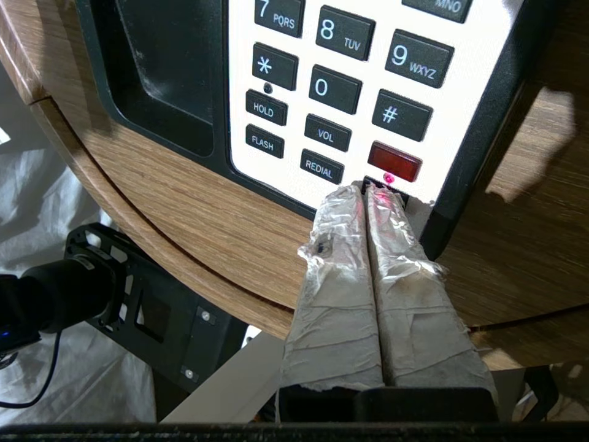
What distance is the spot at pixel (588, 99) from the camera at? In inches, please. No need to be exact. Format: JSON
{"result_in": 4}
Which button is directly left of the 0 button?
The star (*) button is to the left of the 0 button.
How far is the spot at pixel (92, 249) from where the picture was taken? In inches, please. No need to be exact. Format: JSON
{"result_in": 22}
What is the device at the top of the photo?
A telephone with a keypad
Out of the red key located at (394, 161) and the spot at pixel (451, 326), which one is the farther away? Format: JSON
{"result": "red key located at (394, 161)"}
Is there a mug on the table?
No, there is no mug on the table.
